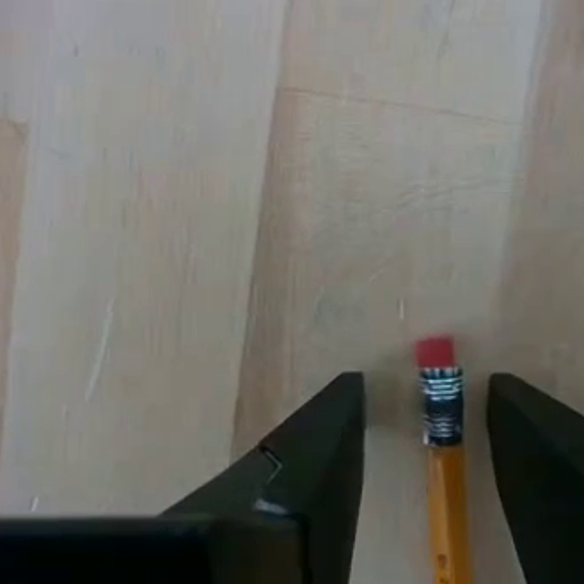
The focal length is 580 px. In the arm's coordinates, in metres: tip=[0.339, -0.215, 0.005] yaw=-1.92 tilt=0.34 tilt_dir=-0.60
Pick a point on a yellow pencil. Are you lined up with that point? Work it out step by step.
Yellow pencil: pixel (444, 489)
Spot straight below the gripper: (427, 396)
Gap right in the image ≈ 0.002 m
Gap up in the image ≈ -0.018 m
Image right, in the arm's axes = (cos(yaw), sin(yaw)) = (cos(-1.92), sin(-1.92)) = (-0.342, -0.940)
Image up, in the arm's axes = (-sin(yaw), cos(yaw)) = (0.940, -0.342)
Move = gap right × image right + gap up × image up = 0.002 × (-0.342, -0.940) + (-0.018) × (0.940, -0.342) = (-0.018, 0.004) m
New position = tip + move = (0.339, -0.215) + (-0.018, 0.004) = (0.321, -0.211) m
Length of the move = √((-0.018)² + 0.004²) = 0.018 m
Lined up (within 0.02 m)? 0.018 < 0.02, so yes
